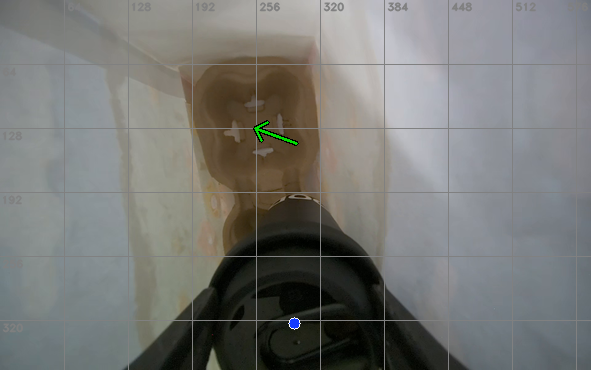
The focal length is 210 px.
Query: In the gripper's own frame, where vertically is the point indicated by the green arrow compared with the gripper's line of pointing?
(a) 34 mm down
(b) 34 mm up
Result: b
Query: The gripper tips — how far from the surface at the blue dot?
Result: 13 mm.
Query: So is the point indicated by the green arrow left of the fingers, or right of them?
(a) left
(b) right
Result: a
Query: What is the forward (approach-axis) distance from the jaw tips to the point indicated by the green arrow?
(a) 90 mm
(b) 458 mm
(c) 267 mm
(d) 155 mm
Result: d
